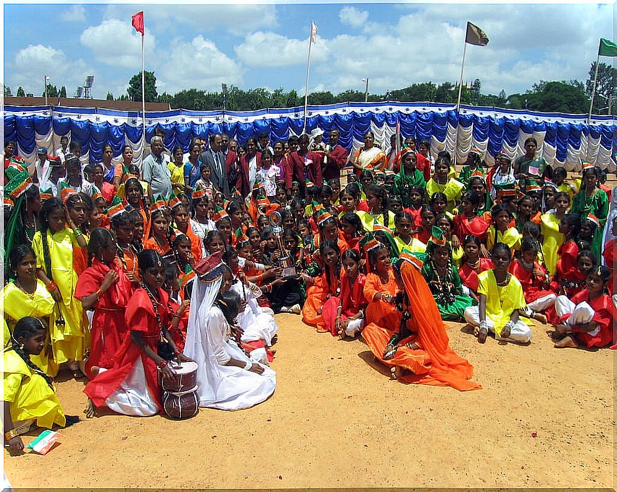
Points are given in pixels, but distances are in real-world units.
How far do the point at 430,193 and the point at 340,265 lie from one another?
9.21 ft

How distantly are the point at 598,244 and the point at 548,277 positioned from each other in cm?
87

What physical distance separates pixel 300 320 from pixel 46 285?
9.97 feet

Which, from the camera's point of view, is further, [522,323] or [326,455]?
[522,323]

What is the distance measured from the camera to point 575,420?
4004 mm

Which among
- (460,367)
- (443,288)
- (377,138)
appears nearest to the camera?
(460,367)

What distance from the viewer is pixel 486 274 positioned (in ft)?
18.7

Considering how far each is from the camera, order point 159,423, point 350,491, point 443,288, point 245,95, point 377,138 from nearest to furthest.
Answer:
point 350,491
point 159,423
point 443,288
point 377,138
point 245,95

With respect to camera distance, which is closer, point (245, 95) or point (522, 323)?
point (522, 323)

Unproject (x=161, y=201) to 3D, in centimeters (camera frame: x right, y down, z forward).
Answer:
(-201, -61, 679)

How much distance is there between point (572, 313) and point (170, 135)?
55.8 ft

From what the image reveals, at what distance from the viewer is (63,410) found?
4.00 meters

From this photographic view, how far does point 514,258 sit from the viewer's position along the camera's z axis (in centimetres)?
661

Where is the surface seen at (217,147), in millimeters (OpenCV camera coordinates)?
(-1798, -1946, 9875)

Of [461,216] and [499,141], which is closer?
[461,216]

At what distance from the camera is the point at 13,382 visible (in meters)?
3.43

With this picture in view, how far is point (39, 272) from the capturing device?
14.4 feet

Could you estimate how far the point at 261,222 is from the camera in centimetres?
728

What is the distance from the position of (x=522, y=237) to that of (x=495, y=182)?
192cm

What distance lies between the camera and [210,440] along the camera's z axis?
12.1 feet

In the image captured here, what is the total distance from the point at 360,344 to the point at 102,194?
4.44 metres

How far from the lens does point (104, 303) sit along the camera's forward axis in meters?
4.18

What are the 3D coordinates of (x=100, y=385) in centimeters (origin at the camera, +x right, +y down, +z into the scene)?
(-166, 112, 399)
